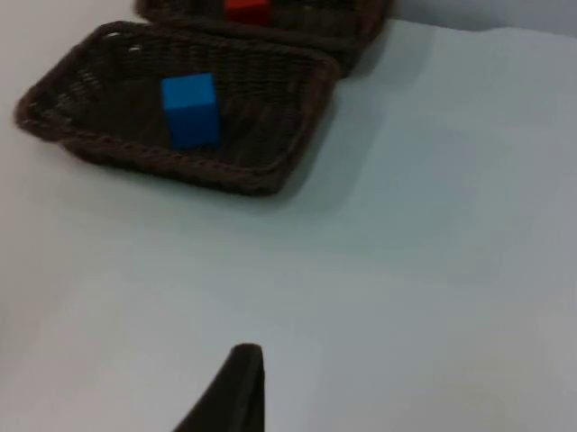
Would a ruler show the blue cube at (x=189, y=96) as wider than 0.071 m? No
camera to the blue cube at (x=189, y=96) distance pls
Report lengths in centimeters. Around 53.2 cm
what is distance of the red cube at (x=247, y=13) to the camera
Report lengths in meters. Around 0.641 m
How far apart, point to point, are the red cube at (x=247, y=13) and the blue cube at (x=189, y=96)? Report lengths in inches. Around 6.7 in
